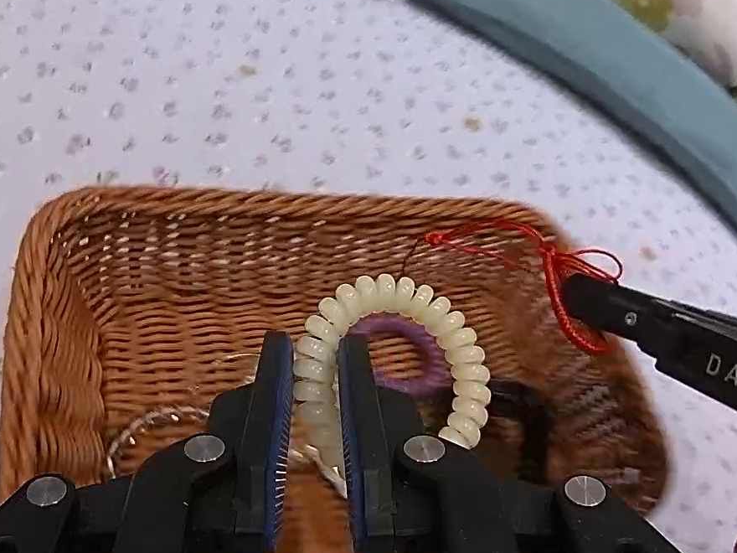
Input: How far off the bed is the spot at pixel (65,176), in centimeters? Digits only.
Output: 0.0
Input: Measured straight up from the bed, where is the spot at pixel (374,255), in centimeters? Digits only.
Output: 3.7
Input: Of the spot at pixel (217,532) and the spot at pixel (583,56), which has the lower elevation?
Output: spot at pixel (583,56)
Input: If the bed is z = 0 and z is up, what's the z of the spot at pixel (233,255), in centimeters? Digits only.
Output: 3.4
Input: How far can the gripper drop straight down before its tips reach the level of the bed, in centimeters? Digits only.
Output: 11.6
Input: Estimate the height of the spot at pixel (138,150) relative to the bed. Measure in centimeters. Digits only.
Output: 0.0
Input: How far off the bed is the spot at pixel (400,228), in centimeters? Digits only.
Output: 5.2
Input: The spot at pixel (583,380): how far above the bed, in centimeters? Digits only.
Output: 3.9
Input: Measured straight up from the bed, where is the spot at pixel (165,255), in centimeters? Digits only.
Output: 3.3
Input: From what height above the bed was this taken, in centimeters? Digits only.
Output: 22.8
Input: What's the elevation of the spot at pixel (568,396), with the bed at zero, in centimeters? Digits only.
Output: 2.7
